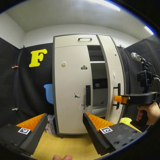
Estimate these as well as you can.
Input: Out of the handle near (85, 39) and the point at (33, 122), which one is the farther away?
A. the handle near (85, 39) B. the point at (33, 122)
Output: A. the handle near (85, 39)
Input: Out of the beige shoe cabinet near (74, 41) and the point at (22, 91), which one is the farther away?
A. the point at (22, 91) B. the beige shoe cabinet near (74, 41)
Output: A. the point at (22, 91)
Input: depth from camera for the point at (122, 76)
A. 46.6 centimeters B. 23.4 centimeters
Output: A. 46.6 centimeters
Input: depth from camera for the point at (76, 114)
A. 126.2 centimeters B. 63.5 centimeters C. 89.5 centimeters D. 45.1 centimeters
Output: D. 45.1 centimeters
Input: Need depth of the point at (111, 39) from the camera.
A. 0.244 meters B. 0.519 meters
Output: B. 0.519 meters
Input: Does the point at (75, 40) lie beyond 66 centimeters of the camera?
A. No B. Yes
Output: A. No
